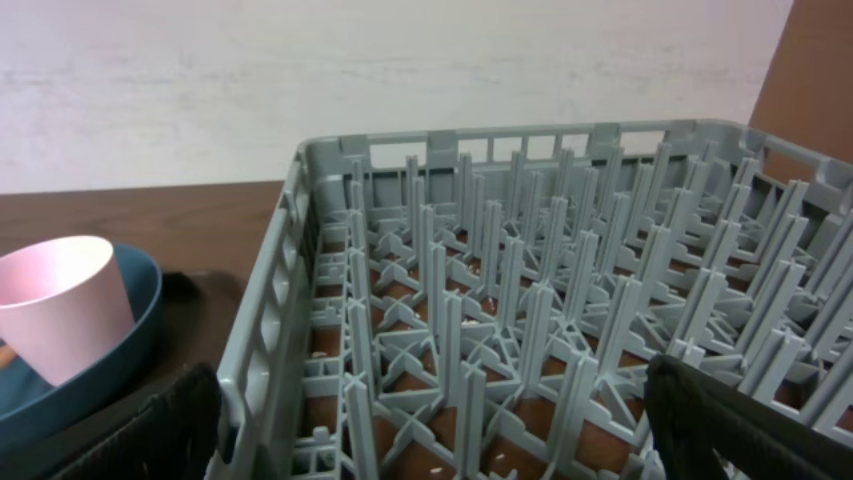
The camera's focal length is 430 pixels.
Query: How far left/right must the TCP travel to sit in line with the pink cup in mm? A rough figure will do.
Result: left 211
